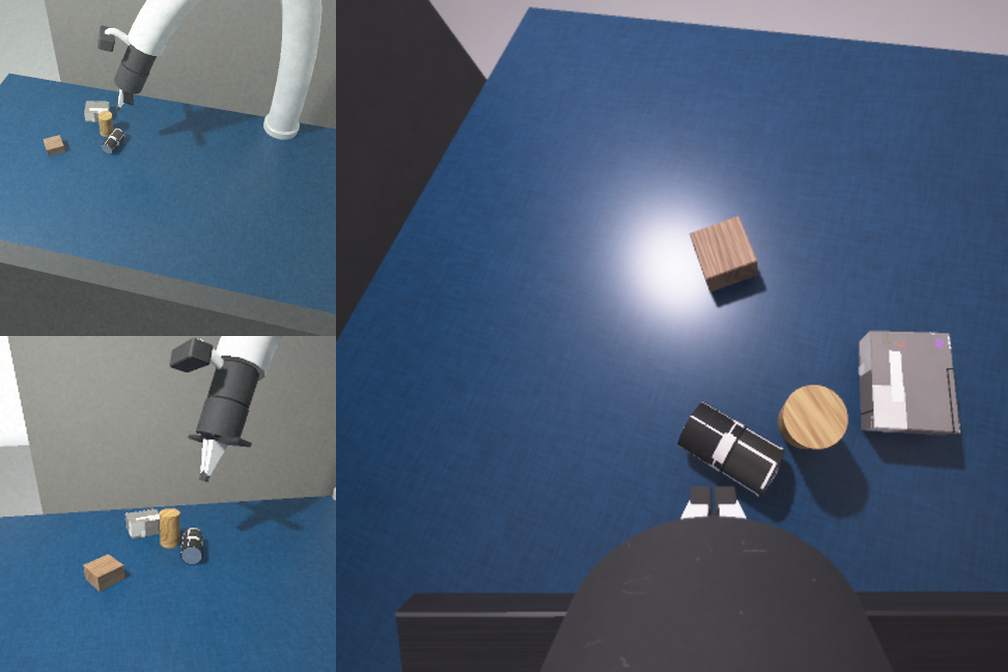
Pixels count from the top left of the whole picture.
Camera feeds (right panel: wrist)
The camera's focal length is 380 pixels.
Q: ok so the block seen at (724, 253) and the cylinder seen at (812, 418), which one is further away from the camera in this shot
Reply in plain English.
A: Probably the block.
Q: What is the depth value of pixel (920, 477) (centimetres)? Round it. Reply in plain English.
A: About 23 centimeters from the camera.
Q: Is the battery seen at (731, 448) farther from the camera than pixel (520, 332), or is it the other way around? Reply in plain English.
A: Pixel (520, 332) is the farther one.
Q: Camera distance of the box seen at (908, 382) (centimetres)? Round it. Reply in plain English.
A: 22 centimeters or so.
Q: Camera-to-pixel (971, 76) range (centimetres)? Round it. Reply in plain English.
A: It's 30 centimeters away.
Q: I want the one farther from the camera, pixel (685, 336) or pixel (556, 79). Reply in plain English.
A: It's pixel (556, 79).
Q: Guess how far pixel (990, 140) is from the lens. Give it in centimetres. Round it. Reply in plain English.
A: Approximately 28 centimeters.
